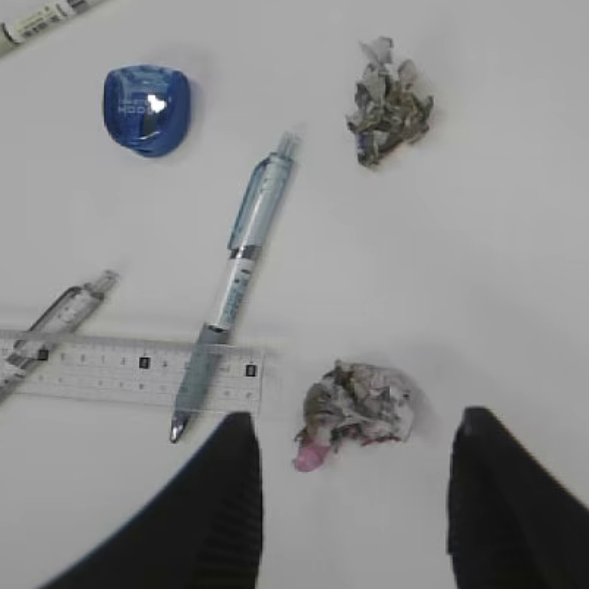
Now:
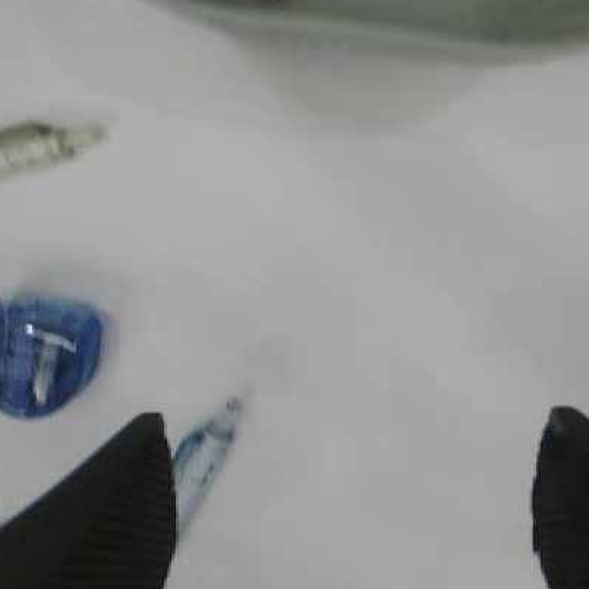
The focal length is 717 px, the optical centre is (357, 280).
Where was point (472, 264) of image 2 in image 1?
out of view
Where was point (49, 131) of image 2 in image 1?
out of view
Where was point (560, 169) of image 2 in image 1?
out of view
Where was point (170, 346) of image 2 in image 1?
[242, 98]
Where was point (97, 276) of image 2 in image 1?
[187, 53]
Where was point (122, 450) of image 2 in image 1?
on the gripper
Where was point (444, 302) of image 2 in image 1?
[452, 25]
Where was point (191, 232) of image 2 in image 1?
[251, 8]
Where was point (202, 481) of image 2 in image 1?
[271, 192]
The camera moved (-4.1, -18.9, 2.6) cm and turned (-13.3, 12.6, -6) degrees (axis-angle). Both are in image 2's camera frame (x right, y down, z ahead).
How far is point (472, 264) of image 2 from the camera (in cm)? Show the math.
Match in image 1: out of view, so can't triangulate
Depth ≈ 25.8 cm
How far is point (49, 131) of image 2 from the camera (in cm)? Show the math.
Match in image 1: out of view, so can't triangulate
Depth ≈ 24.0 cm
